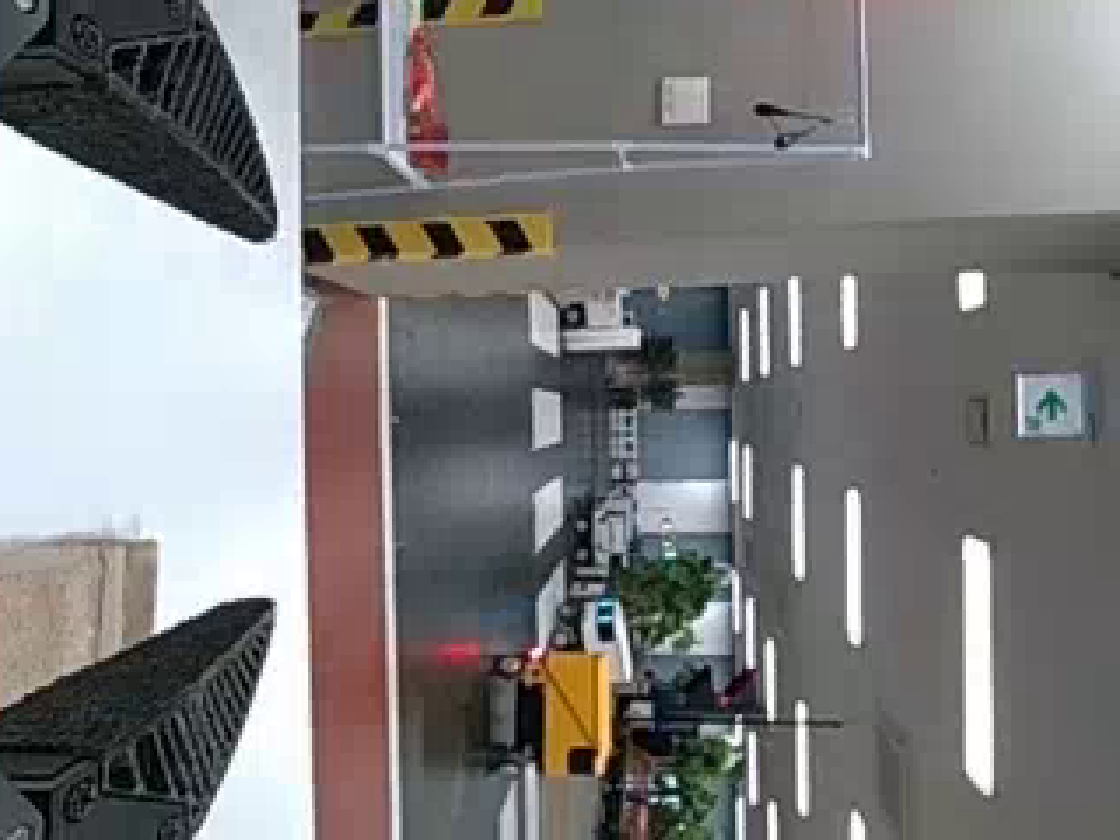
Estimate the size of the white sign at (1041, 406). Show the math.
True size ≈ 24.4 cm
Edge pixels: (1016, 406), (1086, 406)
Apparent size = 1086 - 1016 = 70 px
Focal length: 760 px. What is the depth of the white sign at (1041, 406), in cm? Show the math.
Depth = focal length * true size / apparent size = 760 * 24.4 / 70 = 264.9 cm
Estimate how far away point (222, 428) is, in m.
0.477
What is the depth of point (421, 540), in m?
3.518
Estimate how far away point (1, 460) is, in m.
0.321
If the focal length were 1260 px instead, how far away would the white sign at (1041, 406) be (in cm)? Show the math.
Depth = focal length * true size / apparent size = 1260 * 24.4 / 70 = 439.2 cm
